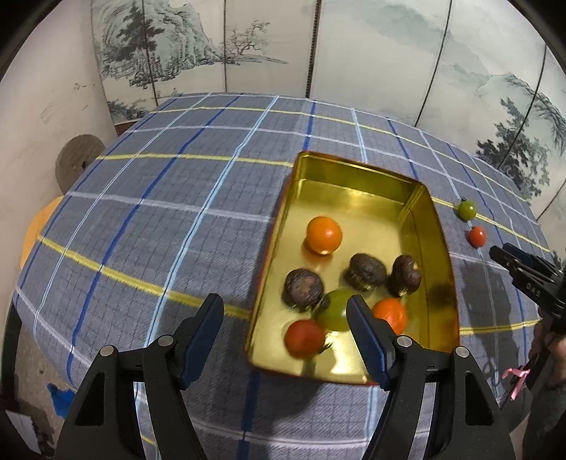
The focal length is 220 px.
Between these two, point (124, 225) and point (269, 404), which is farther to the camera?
point (124, 225)

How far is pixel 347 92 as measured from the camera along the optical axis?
711 mm

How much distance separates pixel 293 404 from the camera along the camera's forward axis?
0.138 metres

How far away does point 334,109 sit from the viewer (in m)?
0.471

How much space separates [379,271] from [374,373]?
0.127m

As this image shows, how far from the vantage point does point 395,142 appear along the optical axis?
0.398 metres

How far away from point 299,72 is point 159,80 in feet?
2.815

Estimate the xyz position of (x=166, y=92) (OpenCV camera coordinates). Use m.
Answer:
(-0.702, -0.881, 0.940)

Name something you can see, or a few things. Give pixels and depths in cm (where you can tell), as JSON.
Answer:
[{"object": "green tomato", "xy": [334, 309], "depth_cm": 15.8}, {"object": "painted folding screen", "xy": [318, 46]}, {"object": "round brown disc", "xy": [76, 159]}, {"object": "gold tin", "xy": [357, 177], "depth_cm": 26.2}, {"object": "red tomato", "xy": [304, 338], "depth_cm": 14.8}]

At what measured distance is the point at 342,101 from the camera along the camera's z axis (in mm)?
750

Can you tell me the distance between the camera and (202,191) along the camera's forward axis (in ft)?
0.878

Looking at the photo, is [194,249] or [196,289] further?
[194,249]

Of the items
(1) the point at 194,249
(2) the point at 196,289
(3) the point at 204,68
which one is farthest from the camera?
(3) the point at 204,68

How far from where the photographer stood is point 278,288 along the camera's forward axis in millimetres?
197

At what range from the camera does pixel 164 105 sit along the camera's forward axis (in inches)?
18.64

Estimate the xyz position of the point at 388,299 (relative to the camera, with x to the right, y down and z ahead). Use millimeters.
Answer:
(92, 53, 169)

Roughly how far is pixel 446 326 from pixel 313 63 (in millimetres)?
909

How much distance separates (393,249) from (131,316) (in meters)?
0.294
